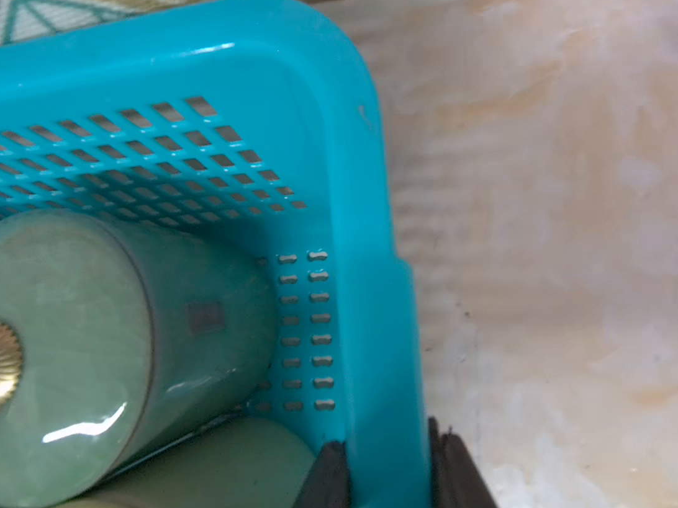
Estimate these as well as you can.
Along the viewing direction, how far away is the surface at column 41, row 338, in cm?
~13 cm

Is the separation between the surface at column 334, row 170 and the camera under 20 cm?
yes

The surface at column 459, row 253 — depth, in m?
~0.18 m

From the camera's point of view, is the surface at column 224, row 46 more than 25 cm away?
no

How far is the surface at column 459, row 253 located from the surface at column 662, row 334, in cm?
~9 cm

